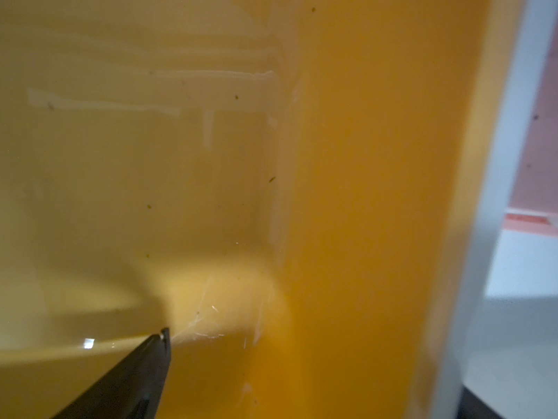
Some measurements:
the point at (83, 302) range from camera (mm): 88
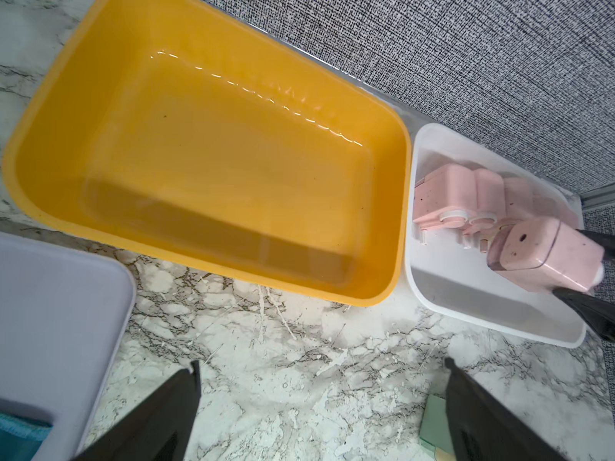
the point at (541, 305) range from camera (mm): 449
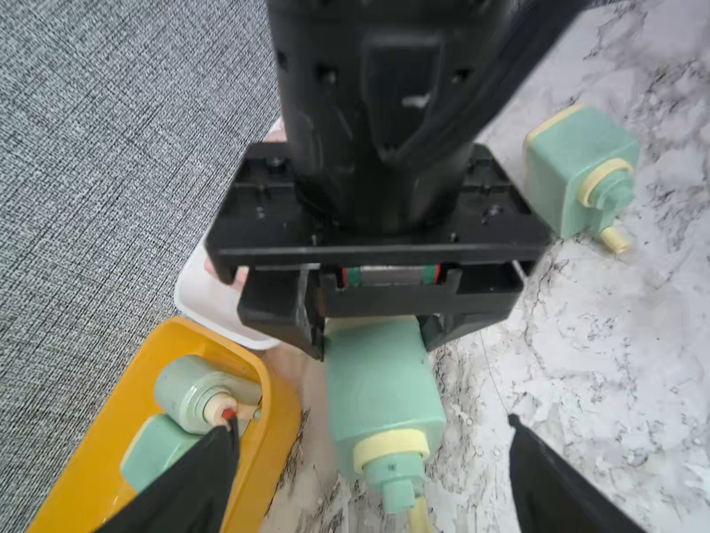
the point at (234, 134) range from camera (mm): 575
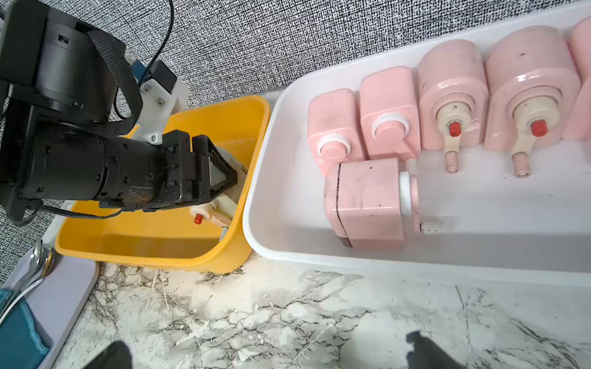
the point at (88, 159) range from camera (mm): 197
